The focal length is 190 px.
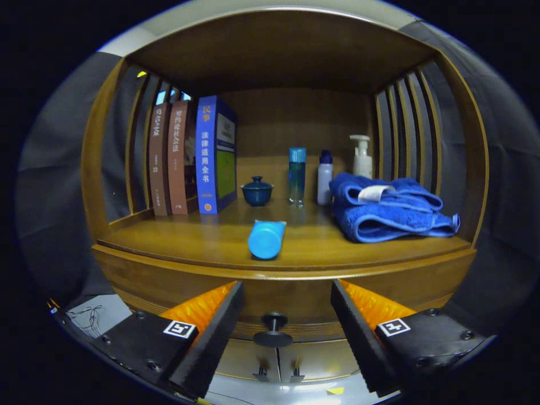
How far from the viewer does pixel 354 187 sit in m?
0.220

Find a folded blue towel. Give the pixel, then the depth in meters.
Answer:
[388, 211], 0.186 meters

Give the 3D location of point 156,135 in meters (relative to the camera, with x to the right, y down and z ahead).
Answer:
(-0.227, -0.152, 0.297)

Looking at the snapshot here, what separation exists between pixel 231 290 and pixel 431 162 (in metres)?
0.364

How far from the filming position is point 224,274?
151mm

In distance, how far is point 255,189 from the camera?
0.377 metres

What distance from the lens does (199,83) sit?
36.4cm

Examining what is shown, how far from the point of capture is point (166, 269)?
0.504ft

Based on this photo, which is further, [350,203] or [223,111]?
[223,111]

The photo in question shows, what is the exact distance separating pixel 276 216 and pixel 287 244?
122 millimetres

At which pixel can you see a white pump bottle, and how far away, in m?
(361, 157), 0.371 m

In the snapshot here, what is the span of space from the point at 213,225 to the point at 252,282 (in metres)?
0.162

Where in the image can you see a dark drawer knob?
(273,330)

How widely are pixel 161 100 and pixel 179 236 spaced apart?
13.59 inches

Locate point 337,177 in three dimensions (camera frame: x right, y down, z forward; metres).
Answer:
(0.109, -0.048, 0.291)

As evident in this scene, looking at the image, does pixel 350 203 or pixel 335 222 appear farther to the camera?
pixel 335 222

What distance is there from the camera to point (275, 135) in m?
0.466

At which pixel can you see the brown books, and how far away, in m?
[173, 158], 0.323 m

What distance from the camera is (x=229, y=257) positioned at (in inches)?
7.03

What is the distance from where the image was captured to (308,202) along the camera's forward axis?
43.7 centimetres

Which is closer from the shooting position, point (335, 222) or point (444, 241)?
point (444, 241)
